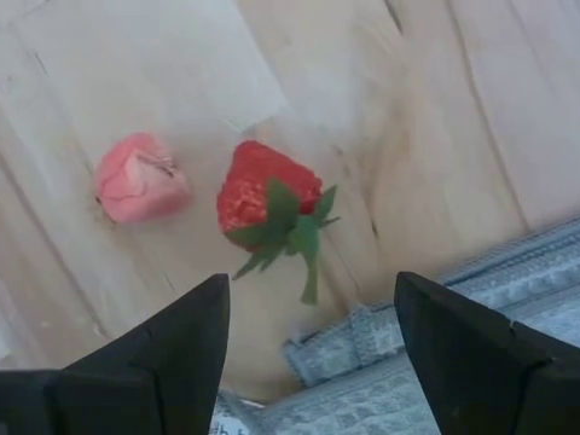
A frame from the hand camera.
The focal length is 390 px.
[request] What's the as-the-crow-flies distance from the surface at [67, 318] to the strawberry located at [270, 198]?
[reply] Roughly 0.092 m in a straight line.
[request] What distance separates the strawberry located at [270, 198] from the camera?
[reply] Depth: 0.109 m.
[request] Tell me if the surface at [80, 278] is beyond 0.3 m from the camera. Write 1 for yes and 0 for no.
[reply] 0
